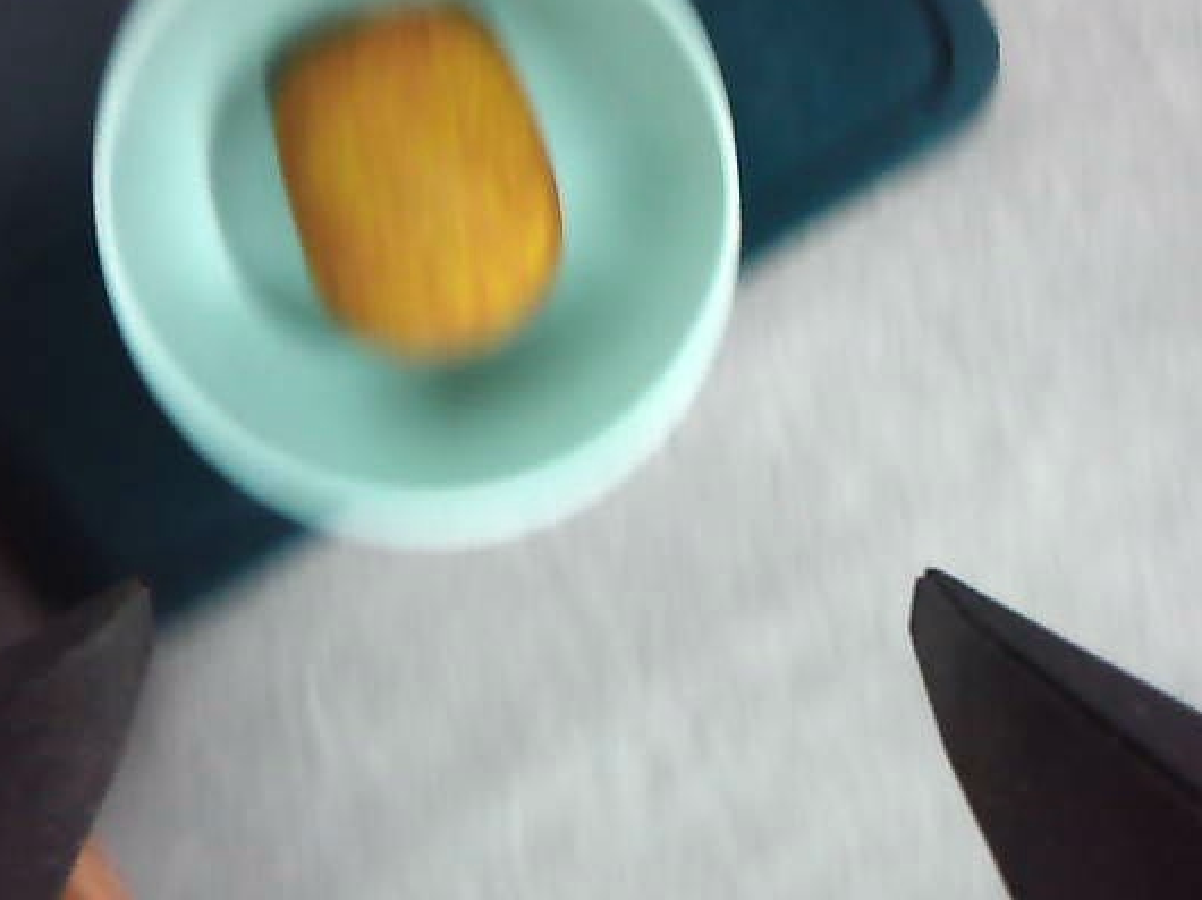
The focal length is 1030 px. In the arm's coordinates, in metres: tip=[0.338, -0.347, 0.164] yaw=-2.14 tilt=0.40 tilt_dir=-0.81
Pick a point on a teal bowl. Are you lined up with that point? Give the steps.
Teal bowl: at (667, 109)
Spot straight below the gripper: (498, 515)
Gap right in the image ≈ 0.036 m
Gap up in the image ≈ 0.085 m
Image right, in the arm's axes = (cos(yaw), sin(yaw)) = (cos(-2.14), sin(-2.14)) = (-0.539, -0.842)
Image up, in the arm's axes = (-sin(yaw), cos(yaw)) = (0.842, -0.539)
Move = gap right × image right + gap up × image up = 0.036 × (-0.539, -0.842) + 0.085 × (0.842, -0.539) = (0.052, -0.076) m
Target = tip + move = (0.338, -0.347) + (0.052, -0.076) = (0.390, -0.423) m
Length of the move = √(0.052² + (-0.076)²) = 0.092 m
Lined up (within 0.02 m)? 0.092 ≥ 0.02, so no
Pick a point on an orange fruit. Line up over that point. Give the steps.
Orange fruit: at (418, 177)
Spot straight below the gripper: (498, 515)
Gap right in the image ≈ -0.016 m
Gap up in the image ≈ 0.069 m
Image right, in the arm's axes = (cos(yaw), sin(yaw)) = (cos(-2.14), sin(-2.14)) = (-0.539, -0.842)
Image up, in the arm's axes = (-sin(yaw), cos(yaw)) = (0.842, -0.539)
Move = gap right × image right + gap up × image up = -0.016 × (-0.539, -0.842) + 0.069 × (0.842, -0.539) = (0.067, -0.024) m
Target = tip + move = (0.338, -0.347) + (0.067, -0.024) = (0.405, -0.371) m
Length of the move = √(0.067² + (-0.024)²) = 0.071 m
Already lined up (within 0.02 m)? 0.071 ≥ 0.02, so no
